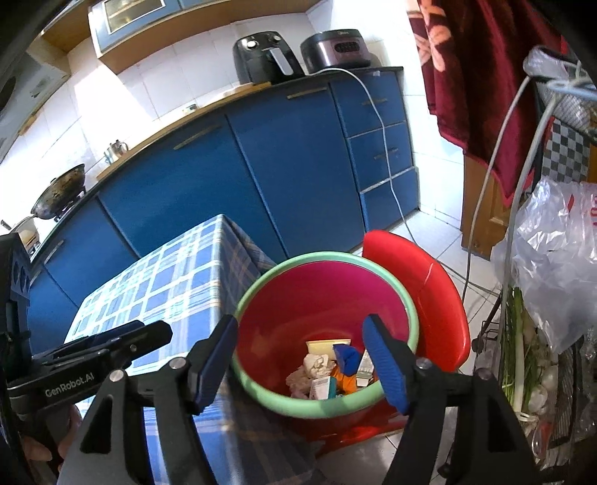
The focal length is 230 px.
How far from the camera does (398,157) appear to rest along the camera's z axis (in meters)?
0.913

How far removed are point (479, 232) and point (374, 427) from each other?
32.53 inches

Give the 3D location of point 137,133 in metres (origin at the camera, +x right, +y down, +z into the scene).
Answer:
(-0.790, -0.611, 0.784)

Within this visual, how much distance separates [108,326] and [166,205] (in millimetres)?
415

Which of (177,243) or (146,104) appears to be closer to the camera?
(177,243)

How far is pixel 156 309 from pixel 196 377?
11.87 inches

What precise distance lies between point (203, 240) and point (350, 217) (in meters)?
0.693

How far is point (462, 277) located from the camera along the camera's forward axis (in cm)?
75.0

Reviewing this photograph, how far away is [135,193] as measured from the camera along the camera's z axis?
0.535 meters

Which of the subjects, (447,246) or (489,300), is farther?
(447,246)

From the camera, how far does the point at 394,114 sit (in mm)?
792

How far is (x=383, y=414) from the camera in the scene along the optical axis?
33.7cm

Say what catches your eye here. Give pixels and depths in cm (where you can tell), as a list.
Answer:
- bin [325, 328]: 45.3 cm
- cabinets [261, 168]: 68.7 cm
- trash [332, 369]: 42.3 cm
- stool [437, 299]: 26.2 cm
- wire rack [560, 373]
- desk [168, 284]: 33.8 cm

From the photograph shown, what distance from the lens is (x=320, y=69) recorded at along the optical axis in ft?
2.309

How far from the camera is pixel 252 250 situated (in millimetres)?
529

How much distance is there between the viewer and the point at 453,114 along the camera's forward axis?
39.3cm

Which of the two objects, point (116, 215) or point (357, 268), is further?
point (116, 215)

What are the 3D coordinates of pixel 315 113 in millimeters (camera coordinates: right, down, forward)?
(55, -495, 667)
